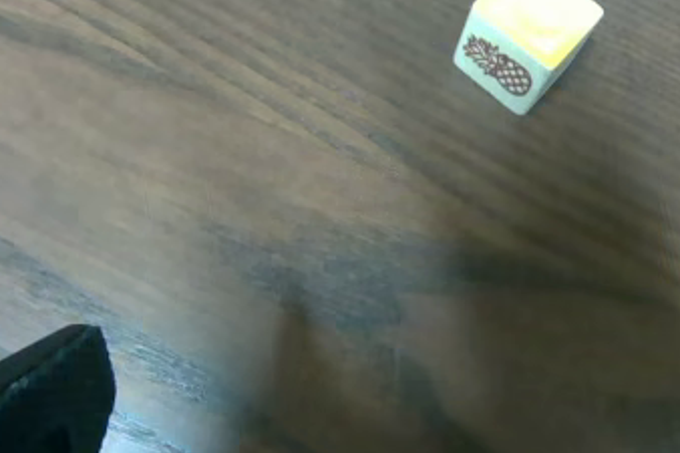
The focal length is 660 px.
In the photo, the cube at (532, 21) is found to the right of the gripper.
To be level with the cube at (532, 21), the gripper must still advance 10.8 cm.
